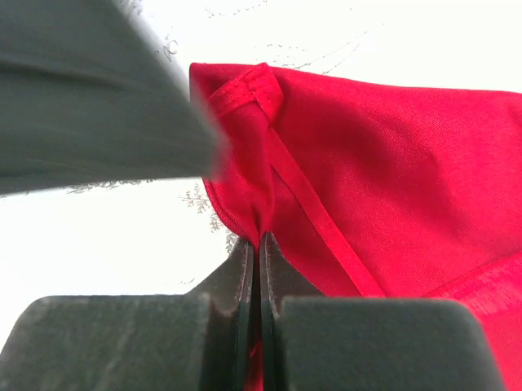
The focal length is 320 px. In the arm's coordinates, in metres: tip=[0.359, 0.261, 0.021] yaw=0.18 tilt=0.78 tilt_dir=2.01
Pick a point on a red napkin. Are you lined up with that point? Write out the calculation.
Red napkin: pixel (385, 187)
Going straight down, the gripper lands at: (261, 237)
Gap right in the picture ≈ 0.055 m
Gap up in the picture ≈ 0.025 m
Picture right, in the arm's axes = (cos(yaw), sin(yaw)) = (cos(0.18), sin(0.18)) = (0.984, 0.179)
Picture up, in the arm's axes = (-sin(yaw), cos(yaw)) = (-0.179, 0.984)
Move = gap right × picture right + gap up × picture up = 0.055 × (0.984, 0.179) + 0.025 × (-0.179, 0.984) = (0.050, 0.034) m
Target = tip + move = (0.359, 0.261) + (0.050, 0.034) = (0.409, 0.295) m
Length of the move = √(0.050² + 0.034²) = 0.060 m
Lined up (within 0.02 m)? 0.060 ≥ 0.02, so no
